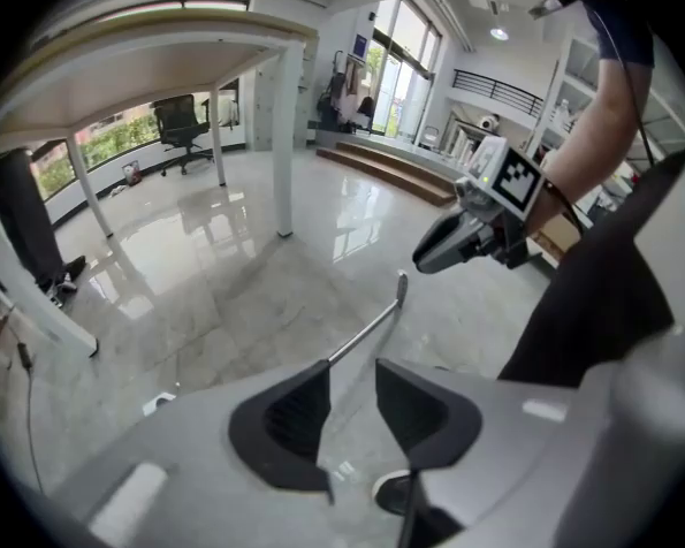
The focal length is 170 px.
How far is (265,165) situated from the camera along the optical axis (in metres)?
1.518

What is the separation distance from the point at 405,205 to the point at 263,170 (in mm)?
1272

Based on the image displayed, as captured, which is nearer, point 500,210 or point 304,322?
point 500,210

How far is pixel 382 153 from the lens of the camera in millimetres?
1769

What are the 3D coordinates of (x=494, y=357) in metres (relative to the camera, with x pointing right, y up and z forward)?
(0.514, -0.281, 0.438)

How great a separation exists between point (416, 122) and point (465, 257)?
644.1 centimetres

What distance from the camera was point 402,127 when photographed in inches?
166.20

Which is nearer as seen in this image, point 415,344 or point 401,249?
point 415,344

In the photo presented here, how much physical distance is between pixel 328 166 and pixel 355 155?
0.461 metres

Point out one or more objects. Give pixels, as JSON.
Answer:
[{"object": "handle", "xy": [366, 329]}]

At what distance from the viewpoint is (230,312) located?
0.451m

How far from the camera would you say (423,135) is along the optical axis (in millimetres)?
4507

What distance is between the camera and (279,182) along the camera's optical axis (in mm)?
560

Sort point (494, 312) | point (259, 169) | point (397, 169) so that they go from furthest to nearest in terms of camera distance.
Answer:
point (397, 169)
point (259, 169)
point (494, 312)

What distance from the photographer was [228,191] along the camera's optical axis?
3.318ft

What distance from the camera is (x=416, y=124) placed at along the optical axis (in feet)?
13.645

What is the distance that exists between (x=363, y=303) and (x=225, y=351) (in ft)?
1.371

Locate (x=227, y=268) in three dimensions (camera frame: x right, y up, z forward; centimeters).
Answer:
(-41.5, 2.0, 56.1)
